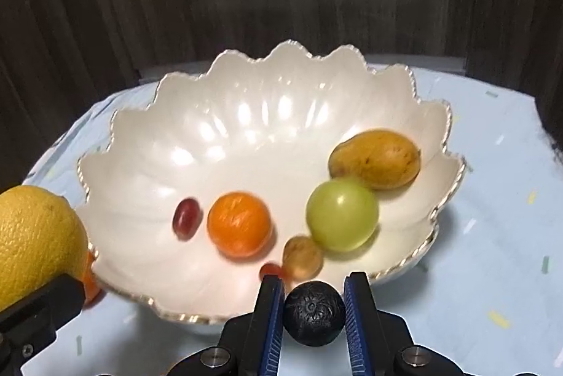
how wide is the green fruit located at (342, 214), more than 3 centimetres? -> yep
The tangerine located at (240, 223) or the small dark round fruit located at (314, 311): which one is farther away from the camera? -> tangerine
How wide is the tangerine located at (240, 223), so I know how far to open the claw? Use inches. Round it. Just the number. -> 2
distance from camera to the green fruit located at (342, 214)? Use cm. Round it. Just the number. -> 23
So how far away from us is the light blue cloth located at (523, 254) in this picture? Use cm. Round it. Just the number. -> 24
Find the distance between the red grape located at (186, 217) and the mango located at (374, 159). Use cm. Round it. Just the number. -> 15
